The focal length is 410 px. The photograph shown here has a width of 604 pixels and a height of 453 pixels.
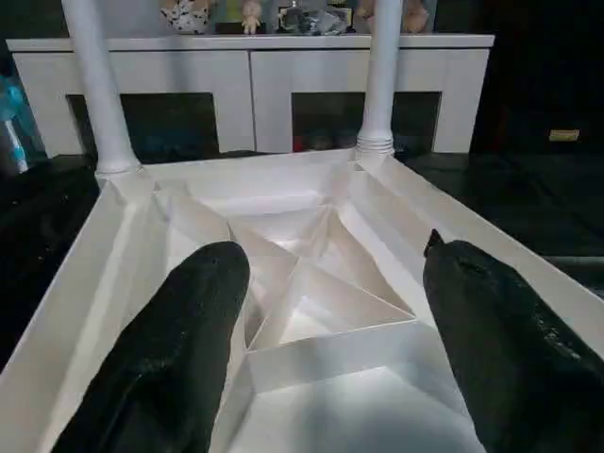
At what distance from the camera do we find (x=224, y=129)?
29.76 inches

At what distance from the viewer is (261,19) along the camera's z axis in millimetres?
810

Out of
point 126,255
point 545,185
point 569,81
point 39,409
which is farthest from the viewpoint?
point 569,81

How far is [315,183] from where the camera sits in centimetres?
58.6

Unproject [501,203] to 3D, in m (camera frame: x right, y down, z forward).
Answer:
(0.253, -0.009, 0.550)

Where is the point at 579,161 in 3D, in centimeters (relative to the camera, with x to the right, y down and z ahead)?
(44.8, -8.1, 69.7)

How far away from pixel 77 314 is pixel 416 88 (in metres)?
0.597

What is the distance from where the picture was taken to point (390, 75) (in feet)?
1.881

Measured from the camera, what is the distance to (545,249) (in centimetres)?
43.8

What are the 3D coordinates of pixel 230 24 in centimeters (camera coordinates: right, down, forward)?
(-16.4, -37.7, 83.0)

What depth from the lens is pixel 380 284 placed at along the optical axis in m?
0.322

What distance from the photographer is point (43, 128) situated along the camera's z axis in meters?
0.773

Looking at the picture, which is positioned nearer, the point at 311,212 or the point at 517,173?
the point at 311,212

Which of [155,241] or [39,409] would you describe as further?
[155,241]

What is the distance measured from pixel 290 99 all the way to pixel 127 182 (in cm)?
32.9

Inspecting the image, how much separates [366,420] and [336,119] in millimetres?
580

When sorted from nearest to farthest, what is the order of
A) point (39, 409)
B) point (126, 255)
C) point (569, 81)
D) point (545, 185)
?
point (39, 409) < point (126, 255) < point (545, 185) < point (569, 81)

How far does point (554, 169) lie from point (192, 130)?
2.048 feet

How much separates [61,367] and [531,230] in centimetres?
47.0

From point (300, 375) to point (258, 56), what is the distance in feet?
1.877

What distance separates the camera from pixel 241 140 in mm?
766

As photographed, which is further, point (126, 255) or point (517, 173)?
point (517, 173)

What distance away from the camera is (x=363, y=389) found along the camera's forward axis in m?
0.268
